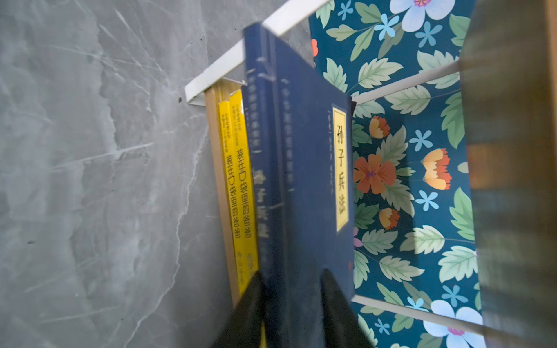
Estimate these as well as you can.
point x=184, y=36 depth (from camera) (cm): 17
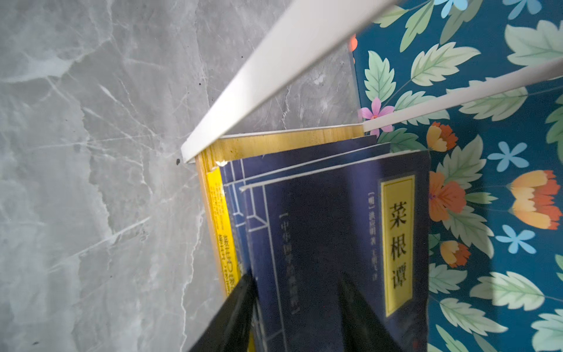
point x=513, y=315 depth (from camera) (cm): 25
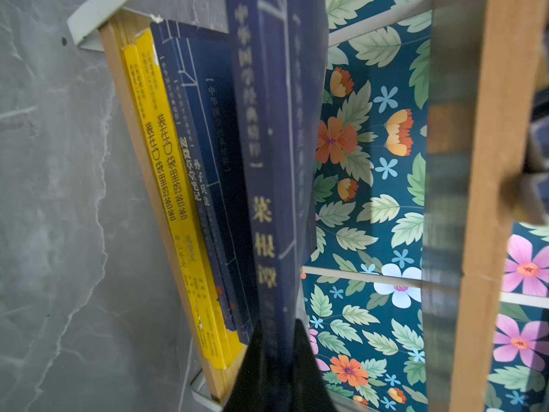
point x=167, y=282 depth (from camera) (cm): 20
